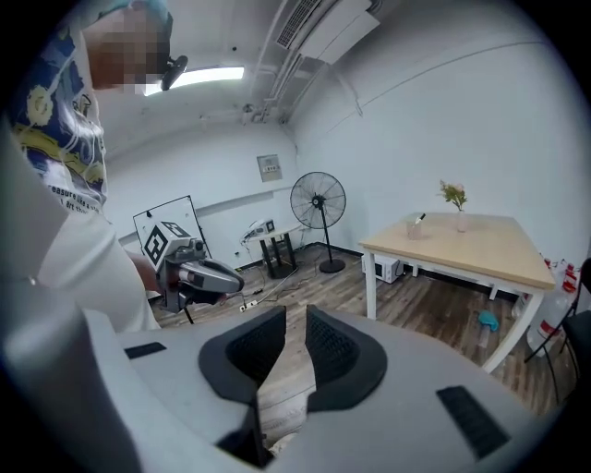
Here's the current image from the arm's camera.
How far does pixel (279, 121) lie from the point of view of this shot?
~261 centimeters.

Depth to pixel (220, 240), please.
~247 centimeters.

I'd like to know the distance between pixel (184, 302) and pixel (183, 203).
~256 centimeters.

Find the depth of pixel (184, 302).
~20 centimeters.

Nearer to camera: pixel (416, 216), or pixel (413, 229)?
Pixel (413, 229).

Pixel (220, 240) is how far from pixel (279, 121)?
~289 centimeters.

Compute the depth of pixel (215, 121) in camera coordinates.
~199 centimeters.

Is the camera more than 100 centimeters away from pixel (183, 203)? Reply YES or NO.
YES.

